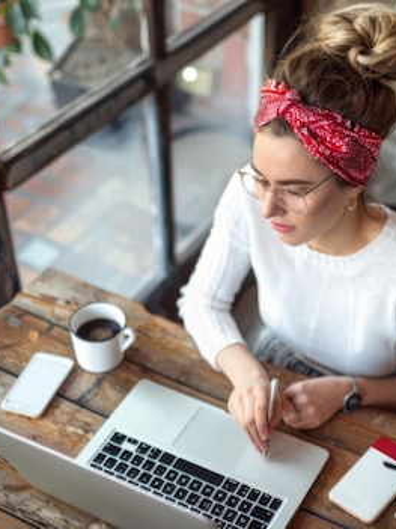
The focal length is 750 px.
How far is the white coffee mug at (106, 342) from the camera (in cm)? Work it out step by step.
Opposite edges: (102, 302), (102, 373)
True size across the line of sight: about 13.4 cm
Size in the image = 373 - 302 = 71 px
Depth = focal length * true size / size in the image = 750 * 13.4 / 71 = 141.5 cm
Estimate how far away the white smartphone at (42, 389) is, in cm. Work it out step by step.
Opposite edges: (57, 355), (17, 415)
True size across the line of sight: about 12.9 cm
Size in the image = sqrt((57 - 17)^2 + (415 - 355)^2) = 72 px
Depth = focal length * true size / size in the image = 750 * 12.9 / 72 = 134.4 cm
